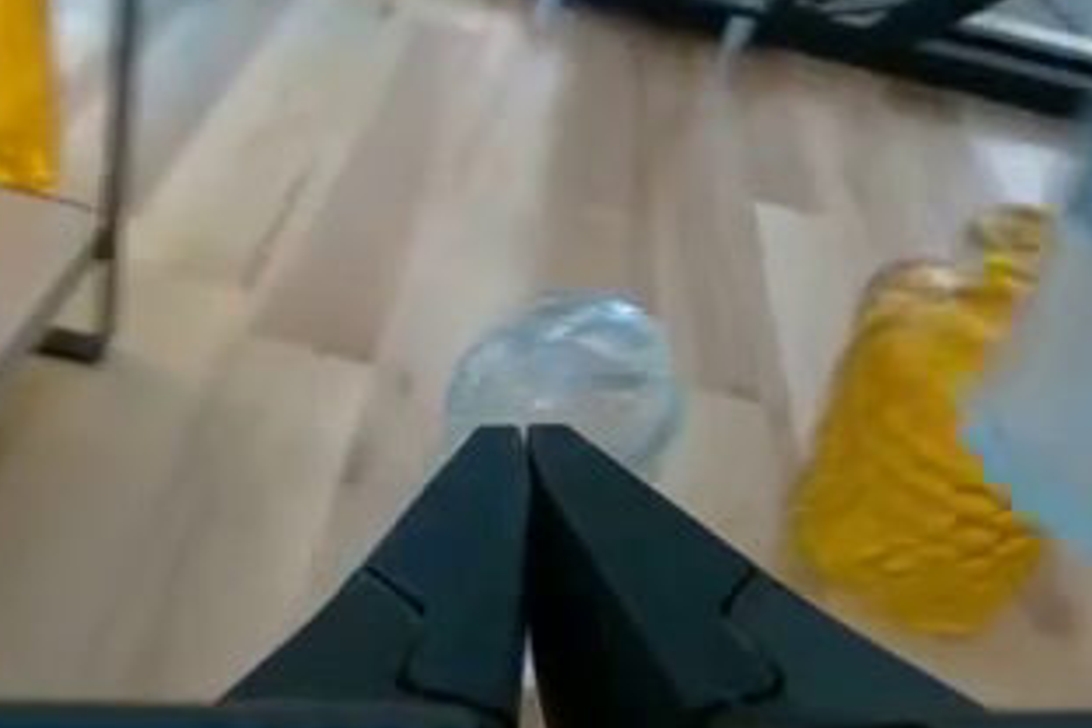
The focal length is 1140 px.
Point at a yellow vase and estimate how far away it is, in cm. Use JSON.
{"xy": [908, 533], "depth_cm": 27.8}
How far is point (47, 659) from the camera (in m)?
0.238
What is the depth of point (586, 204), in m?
0.452
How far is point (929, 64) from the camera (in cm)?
64.5
